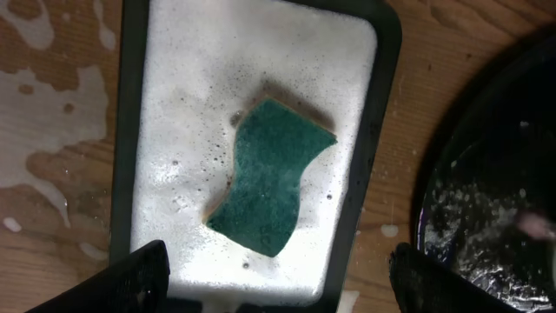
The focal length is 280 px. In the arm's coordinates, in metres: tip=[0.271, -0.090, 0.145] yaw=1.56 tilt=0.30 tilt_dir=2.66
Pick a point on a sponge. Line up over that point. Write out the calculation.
Sponge: pixel (271, 174)
Going straight down, the gripper lands at: (256, 168)
Gap right in the picture ≈ 0.012 m
Gap up in the picture ≈ -0.005 m
Picture right, in the arm's axes = (cos(yaw), sin(yaw)) = (cos(1.56), sin(1.56)) = (0.011, 1.000)
Picture up, in the arm's axes = (-sin(yaw), cos(yaw)) = (-1.000, 0.011)
Move = gap right × picture right + gap up × picture up = 0.012 × (0.011, 1.000) + (-0.005) × (-1.000, 0.011) = (0.005, 0.012) m
New position = tip + move = (0.271, -0.090) + (0.005, 0.012) = (0.276, -0.078) m
Length of the move = √(0.005² + 0.012²) = 0.013 m
Lined up to begin with (within 0.02 m)? 0.013 < 0.02, so yes
